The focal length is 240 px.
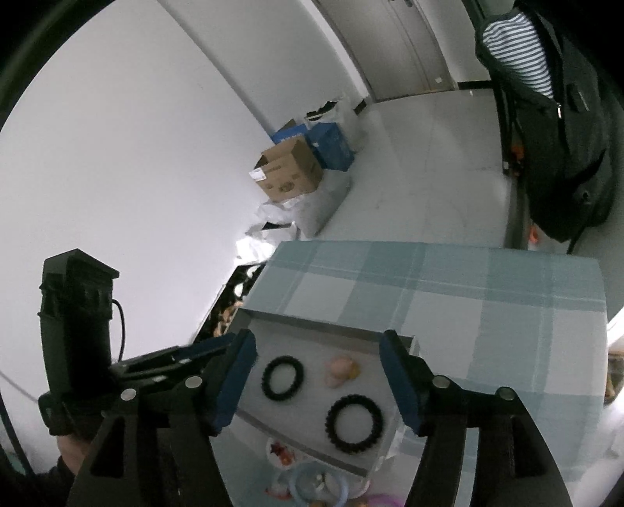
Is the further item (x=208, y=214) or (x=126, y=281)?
(x=208, y=214)

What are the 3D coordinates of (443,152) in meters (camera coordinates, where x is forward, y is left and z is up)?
(0.987, -0.627, 0.594)

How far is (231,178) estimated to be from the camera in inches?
40.49

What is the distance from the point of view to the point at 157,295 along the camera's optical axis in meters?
0.837

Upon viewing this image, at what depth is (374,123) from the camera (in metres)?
1.557

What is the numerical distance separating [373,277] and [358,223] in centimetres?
75.1

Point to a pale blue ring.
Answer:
(318,484)

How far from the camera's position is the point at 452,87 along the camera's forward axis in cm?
139.3

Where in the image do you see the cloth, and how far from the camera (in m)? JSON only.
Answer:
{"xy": [468, 296], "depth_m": 0.189}

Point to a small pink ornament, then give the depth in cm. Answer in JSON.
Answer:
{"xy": [341, 369], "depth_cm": 19.2}

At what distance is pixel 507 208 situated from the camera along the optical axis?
0.638m

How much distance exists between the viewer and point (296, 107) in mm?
1288

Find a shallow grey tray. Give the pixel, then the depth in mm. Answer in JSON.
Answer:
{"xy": [312, 324], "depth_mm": 191}

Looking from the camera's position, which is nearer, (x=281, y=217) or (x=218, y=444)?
(x=218, y=444)

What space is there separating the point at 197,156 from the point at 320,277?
942 mm

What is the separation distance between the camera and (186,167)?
851 mm

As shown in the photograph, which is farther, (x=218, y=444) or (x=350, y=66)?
(x=350, y=66)

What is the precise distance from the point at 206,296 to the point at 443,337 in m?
1.041

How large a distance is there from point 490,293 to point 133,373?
0.928 feet

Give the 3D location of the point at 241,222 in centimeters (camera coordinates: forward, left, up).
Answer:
(110.8, 37.1, 23.6)

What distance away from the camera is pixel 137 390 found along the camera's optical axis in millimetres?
62
